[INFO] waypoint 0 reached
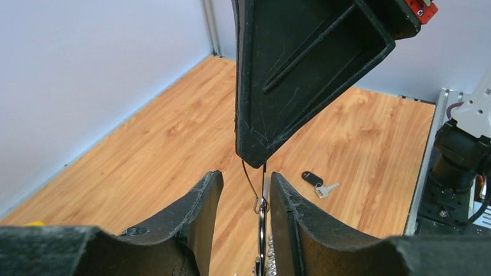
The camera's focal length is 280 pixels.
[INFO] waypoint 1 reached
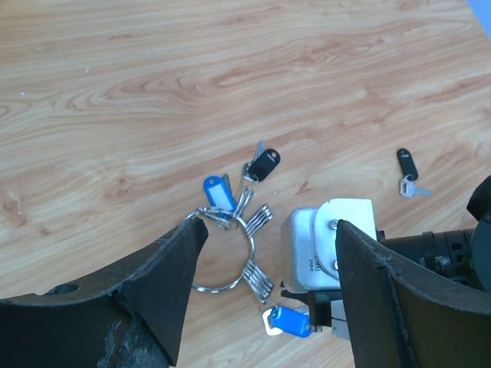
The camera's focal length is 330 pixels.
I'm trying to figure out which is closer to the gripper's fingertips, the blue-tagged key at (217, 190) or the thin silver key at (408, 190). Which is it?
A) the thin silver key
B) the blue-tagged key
B) the blue-tagged key

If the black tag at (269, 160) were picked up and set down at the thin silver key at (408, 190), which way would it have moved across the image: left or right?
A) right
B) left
A) right

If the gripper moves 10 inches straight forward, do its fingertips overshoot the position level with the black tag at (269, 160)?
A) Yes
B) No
A) Yes

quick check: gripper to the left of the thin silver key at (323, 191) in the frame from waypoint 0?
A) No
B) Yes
B) Yes

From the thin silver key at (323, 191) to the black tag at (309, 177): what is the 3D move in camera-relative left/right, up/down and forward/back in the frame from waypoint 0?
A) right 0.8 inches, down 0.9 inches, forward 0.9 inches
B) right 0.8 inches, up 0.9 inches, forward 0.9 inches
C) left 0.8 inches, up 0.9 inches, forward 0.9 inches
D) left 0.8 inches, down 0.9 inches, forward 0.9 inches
C) left 0.8 inches, up 0.9 inches, forward 0.9 inches

